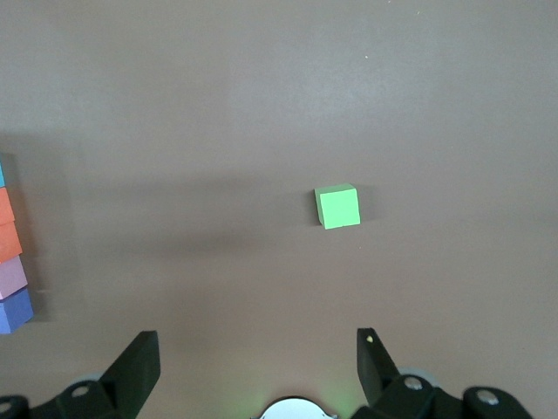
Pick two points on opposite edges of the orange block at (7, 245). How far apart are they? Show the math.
True span ≈ 5.9 cm
Edge pixels: (2, 225), (11, 257)
Span in pixels = √((11 - 2)² + (257 - 225)²) = 33 px
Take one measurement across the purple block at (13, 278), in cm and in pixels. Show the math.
True span ≈ 6.2 cm
Edge pixels: (13, 257), (13, 292)
Span in pixels = 292 - 257 = 35 px
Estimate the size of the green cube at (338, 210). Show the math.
True span ≈ 6.8 cm
Edge pixels: (334, 186), (341, 226)
Span in pixels = √((341 - 334)² + (226 - 186)²) = 41 px
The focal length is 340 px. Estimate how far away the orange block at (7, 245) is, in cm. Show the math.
Depth = focal length · true span / span in pixels = 340 · 5.9 / 33 = 60.8 cm
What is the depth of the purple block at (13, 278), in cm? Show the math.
Depth = focal length · true span / span in pixels = 340 · 6.2 / 35 = 60.2 cm
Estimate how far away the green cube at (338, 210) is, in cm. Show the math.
Depth = focal length · true span / span in pixels = 340 · 6.8 / 41 = 56.4 cm
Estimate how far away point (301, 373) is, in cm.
68.4
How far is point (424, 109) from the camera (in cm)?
56.2
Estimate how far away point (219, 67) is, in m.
0.546
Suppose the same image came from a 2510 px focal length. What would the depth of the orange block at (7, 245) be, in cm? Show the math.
Depth = focal length · true span / span in pixels = 2510 · 5.9 / 33 = 448.8 cm
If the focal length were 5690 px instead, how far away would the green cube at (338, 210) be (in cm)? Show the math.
Depth = focal length · true span / span in pixels = 5690 · 6.8 / 41 = 943.7 cm
